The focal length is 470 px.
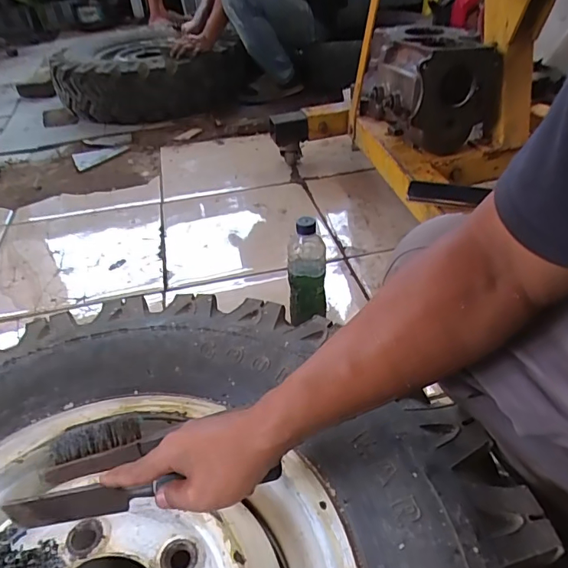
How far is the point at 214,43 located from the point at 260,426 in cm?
165.0

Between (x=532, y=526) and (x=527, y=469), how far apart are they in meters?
0.063

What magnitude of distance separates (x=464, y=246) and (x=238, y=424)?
0.214m

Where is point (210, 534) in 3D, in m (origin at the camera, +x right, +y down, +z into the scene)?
(-0.069, 0.233, 0.437)

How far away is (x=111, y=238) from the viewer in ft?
3.734

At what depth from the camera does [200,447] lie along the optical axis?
1.188ft

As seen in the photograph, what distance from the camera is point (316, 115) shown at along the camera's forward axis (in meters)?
1.306

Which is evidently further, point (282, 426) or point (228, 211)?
point (228, 211)

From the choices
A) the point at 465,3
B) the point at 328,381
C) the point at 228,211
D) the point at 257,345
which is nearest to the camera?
the point at 328,381

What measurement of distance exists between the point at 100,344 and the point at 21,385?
96 mm

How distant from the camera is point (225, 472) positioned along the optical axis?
1.132ft

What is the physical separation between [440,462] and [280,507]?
0.546ft

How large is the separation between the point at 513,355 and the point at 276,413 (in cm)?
18.6

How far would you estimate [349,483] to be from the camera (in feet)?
1.442

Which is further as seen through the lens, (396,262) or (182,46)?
(182,46)

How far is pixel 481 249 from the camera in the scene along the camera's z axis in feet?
1.054

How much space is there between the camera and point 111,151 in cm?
157.9

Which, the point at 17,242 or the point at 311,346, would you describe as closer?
the point at 311,346

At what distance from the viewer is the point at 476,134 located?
1.033m

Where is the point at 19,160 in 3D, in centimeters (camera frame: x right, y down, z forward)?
(-89.9, -42.0, 159.6)

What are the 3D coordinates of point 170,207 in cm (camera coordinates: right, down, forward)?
(-31.5, -21.3, 130.2)

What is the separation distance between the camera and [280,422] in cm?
34.8

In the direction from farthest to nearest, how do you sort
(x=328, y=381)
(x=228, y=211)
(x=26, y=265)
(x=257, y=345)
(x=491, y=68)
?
(x=228, y=211) > (x=26, y=265) > (x=491, y=68) > (x=257, y=345) > (x=328, y=381)
